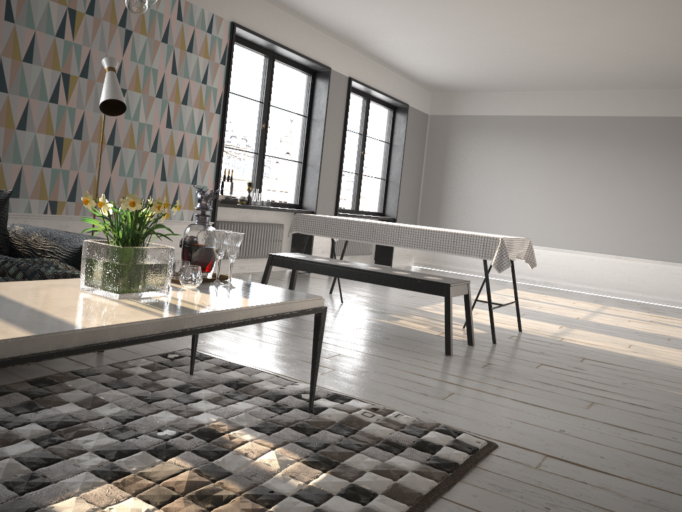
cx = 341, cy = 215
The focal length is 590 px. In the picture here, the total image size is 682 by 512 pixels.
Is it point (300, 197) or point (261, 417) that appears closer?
point (261, 417)

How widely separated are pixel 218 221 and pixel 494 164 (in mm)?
5056

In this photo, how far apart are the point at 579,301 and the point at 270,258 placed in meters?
4.63

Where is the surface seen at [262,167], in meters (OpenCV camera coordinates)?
(-0.91, -0.56, 6.88)

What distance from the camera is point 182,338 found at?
3.54 meters

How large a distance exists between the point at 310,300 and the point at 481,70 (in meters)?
6.73

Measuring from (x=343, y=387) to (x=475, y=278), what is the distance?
6.55m

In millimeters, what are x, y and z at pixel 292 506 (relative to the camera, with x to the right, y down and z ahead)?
(-139, 826, 1675)

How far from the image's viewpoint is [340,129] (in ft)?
25.7

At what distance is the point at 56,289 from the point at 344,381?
154cm

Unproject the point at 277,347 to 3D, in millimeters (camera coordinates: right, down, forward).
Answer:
(-384, 797, 3560)

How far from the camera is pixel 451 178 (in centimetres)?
993

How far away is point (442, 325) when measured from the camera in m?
4.87

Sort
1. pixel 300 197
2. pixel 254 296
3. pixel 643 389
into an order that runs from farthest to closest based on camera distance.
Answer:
pixel 300 197
pixel 643 389
pixel 254 296

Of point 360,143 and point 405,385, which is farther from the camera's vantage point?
point 360,143

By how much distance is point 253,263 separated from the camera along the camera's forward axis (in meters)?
7.05

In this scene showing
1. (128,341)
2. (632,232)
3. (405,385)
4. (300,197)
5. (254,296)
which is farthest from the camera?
(632,232)

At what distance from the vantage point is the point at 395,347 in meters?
3.89

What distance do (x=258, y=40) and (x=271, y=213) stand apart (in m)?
2.06

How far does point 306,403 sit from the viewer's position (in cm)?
254

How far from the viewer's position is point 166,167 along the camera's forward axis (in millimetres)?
5421

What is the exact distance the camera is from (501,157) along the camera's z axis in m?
9.50

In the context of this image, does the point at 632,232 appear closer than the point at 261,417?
No
